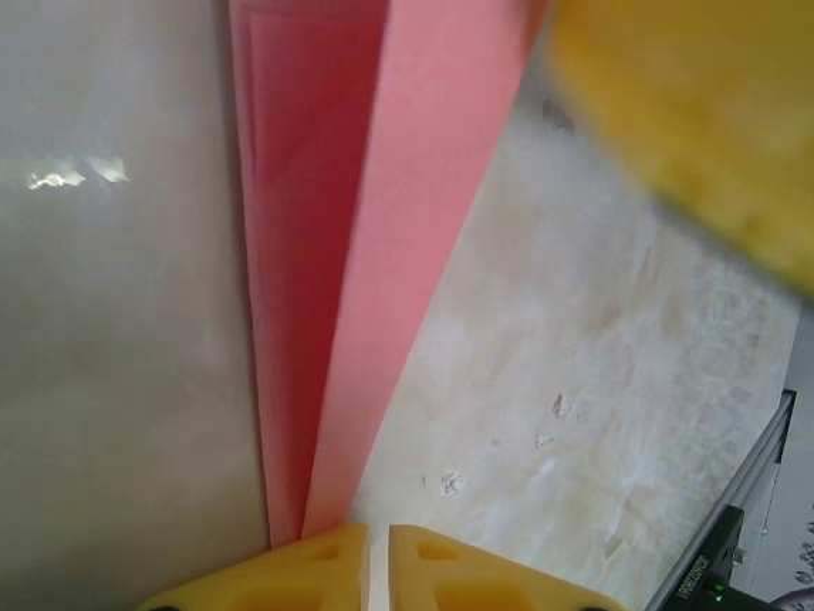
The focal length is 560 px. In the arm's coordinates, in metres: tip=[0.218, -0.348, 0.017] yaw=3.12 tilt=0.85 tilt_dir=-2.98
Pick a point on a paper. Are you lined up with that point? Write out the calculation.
Paper: at (357, 213)
Spot straight below the gripper: (358, 538)
Error right in the picture ≈ -0.014 m
Error up in the picture ≈ 0.057 m
Picture right, in the arm's axes = (cos(yaw), sin(yaw)) = (cos(3.12), sin(3.12)) = (-1.000, 0.022)
Picture up, in the arm's axes = (-sin(yaw), cos(yaw)) = (-0.022, -1.000)
Move = error right · picture right + error up · picture up = -0.014 · (-1.000, 0.022) + 0.057 · (-0.022, -1.000) = (0.013, -0.057) m
New position = tip + move = (0.218, -0.348) + (0.013, -0.057) = (0.231, -0.405) m
Distance to move = √(0.013² + (-0.057)²) = 0.058 m
Lined up (within 0.02 m)? 0.058 ≥ 0.02, so no
